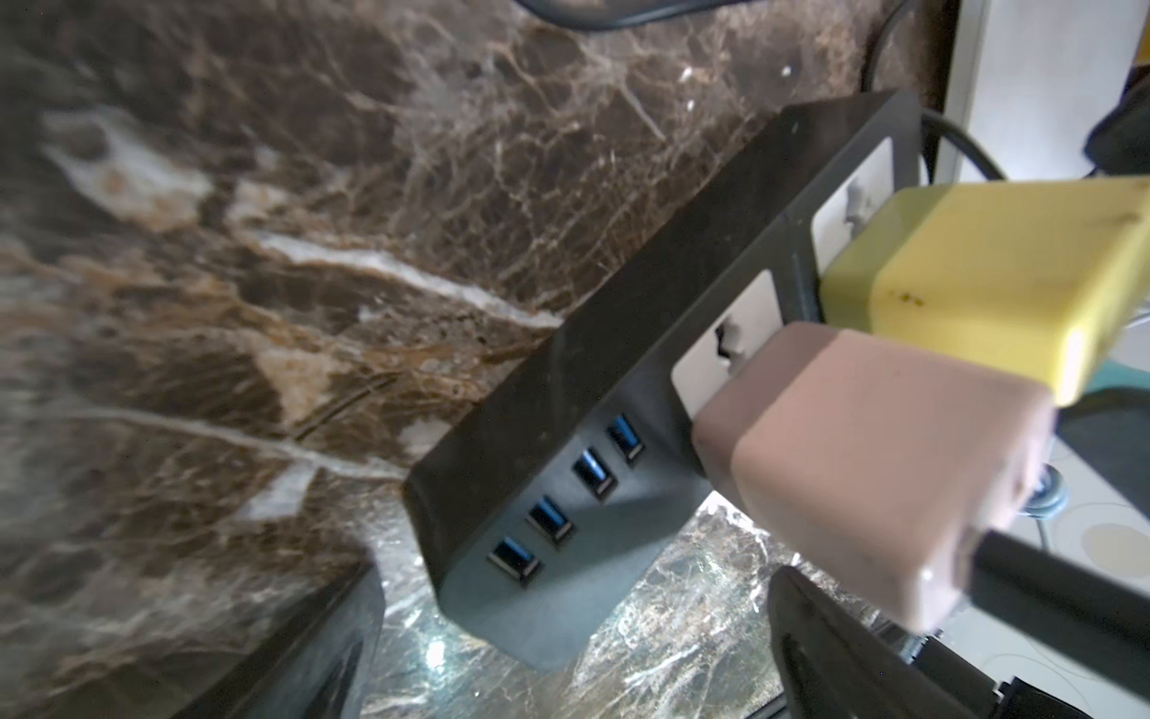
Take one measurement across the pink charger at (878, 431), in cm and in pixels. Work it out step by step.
Actual size ≈ 4.2 cm
Opposite edges: (798, 551), (933, 352)
Size in pixels = sqrt((933 - 798)^2 + (551 - 352)^2) = 240 px
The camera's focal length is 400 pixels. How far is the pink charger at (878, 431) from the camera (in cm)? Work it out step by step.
Depth = focal length * actual size / size in pixels = 400 * 4.2 / 240 = 7.0 cm
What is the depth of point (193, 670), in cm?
8.2
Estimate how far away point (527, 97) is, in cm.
8.3
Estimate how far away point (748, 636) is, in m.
0.219
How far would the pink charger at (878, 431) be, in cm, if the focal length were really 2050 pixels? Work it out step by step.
Depth = focal length * actual size / size in pixels = 2050 * 4.2 / 240 = 35.9 cm
